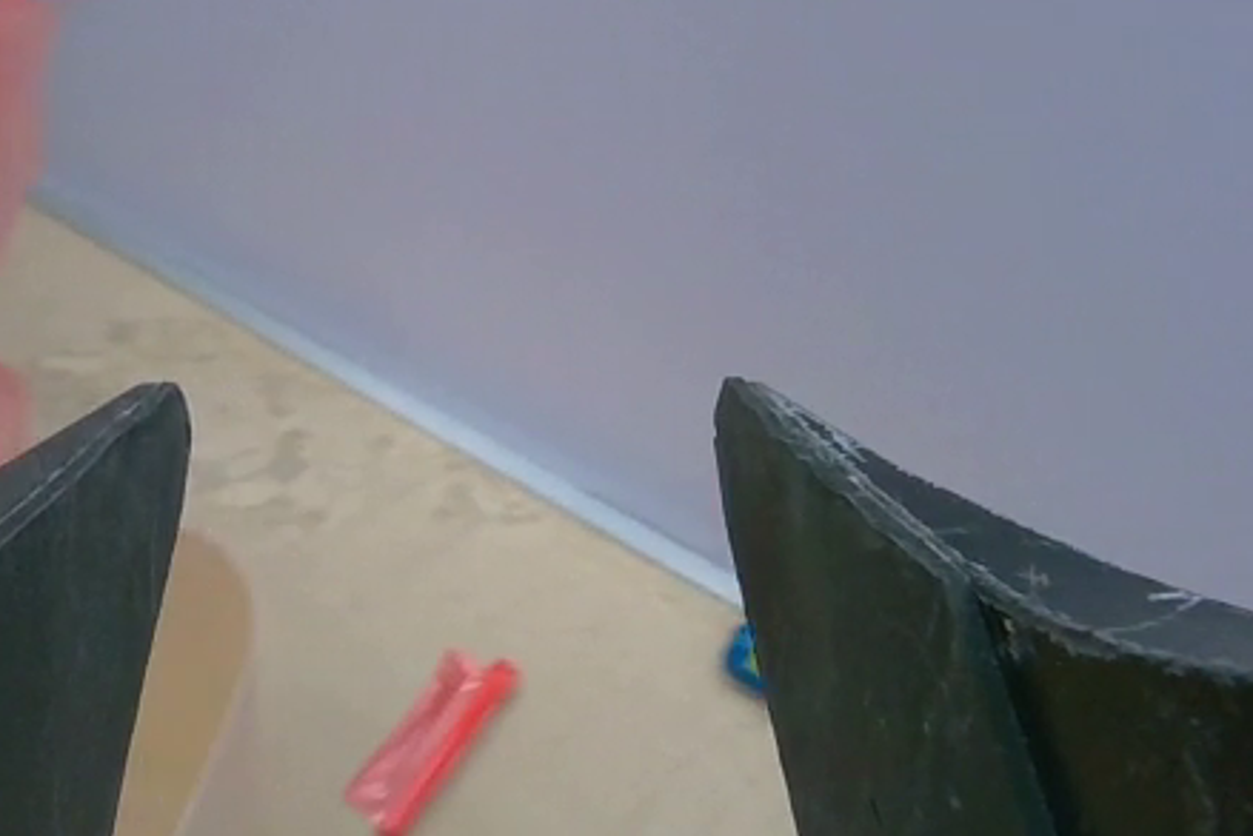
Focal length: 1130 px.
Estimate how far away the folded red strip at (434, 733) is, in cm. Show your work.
True span ≈ 11.6 cm
Endpoints: (369, 820), (488, 663)
Span in the image = √((488 - 369)² + (820 - 663)²) = 197 px
Distance = focal length · true span / span in the image = 1130 · 11.6 / 197 = 66.5 cm
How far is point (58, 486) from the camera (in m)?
0.10
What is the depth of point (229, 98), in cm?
80.7
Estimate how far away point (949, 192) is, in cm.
55.1
